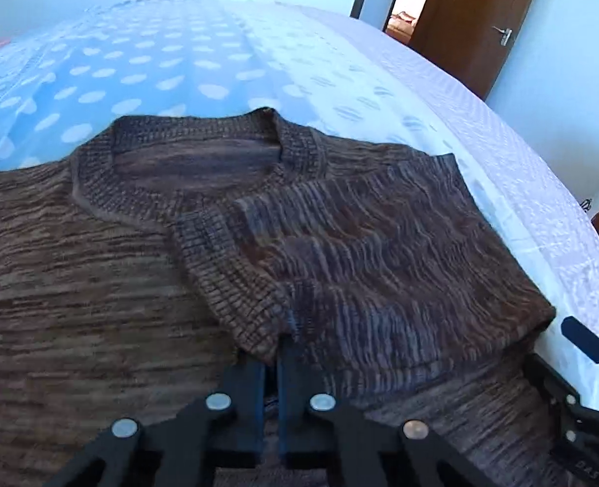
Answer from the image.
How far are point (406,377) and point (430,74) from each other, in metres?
0.686 m

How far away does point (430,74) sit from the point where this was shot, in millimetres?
573 mm

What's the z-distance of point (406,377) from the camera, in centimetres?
12.6 cm

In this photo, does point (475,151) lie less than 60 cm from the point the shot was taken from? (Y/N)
Y

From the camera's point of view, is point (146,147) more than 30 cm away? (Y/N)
N

